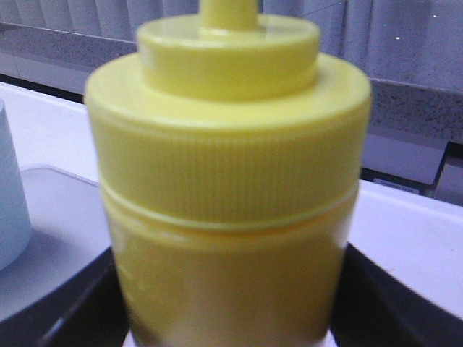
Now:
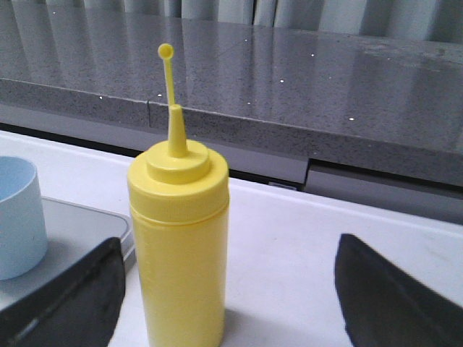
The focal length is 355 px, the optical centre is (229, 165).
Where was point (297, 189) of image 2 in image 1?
[421, 193]
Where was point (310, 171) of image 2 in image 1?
[447, 166]
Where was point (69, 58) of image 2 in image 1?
[126, 14]
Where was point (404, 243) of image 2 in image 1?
out of view
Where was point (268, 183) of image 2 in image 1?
[371, 180]
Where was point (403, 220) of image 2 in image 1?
out of view
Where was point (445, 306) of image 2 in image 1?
on the gripper
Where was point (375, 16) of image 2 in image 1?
out of view
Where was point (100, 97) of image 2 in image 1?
hidden
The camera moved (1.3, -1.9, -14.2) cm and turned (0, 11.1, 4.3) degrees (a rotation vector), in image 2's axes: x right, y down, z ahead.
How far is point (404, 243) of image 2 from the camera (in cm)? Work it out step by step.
Match in image 1: out of view, so can't triangulate
Depth ≈ 39.8 cm
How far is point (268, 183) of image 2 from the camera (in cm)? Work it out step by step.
Match in image 1: (371, 180)
Lens distortion: small
Corrected for the turn = (371, 180) rotated by (0, -11.1, -4.3) degrees = (297, 172)
Shift in x = 297 - 268 = 29 px
Pixels from centre = 297 - 229 = 68 px
Depth = (focal length × move right - pixels from centre × move ahead) / shift = (355 × 1.3 - 68 × (-14.2)) / 29 = (461.5 - (-965.6)) / 29 = 1427.1 / 29 = 49.2 cm
